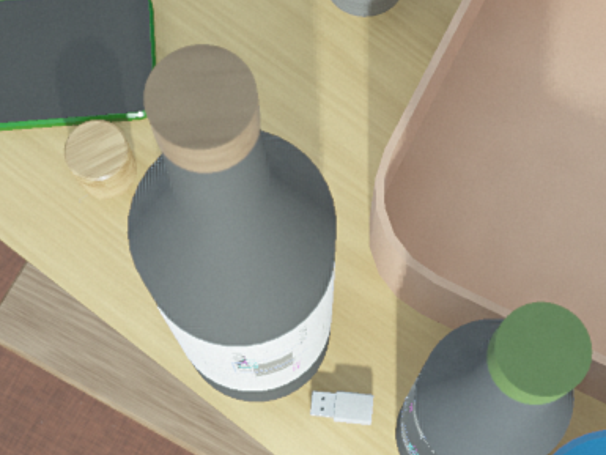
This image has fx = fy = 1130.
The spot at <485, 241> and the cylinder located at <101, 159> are 8.0 inches apart.
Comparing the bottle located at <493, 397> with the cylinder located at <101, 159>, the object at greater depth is the cylinder.
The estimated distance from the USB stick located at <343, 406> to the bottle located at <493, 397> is 7.7 inches.
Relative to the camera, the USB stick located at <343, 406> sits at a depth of 22.3 inches.
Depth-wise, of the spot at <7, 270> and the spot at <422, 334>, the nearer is the spot at <422, 334>.
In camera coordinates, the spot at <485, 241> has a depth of 23.5 inches.
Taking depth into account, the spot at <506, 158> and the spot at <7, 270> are 37.6 inches apart.
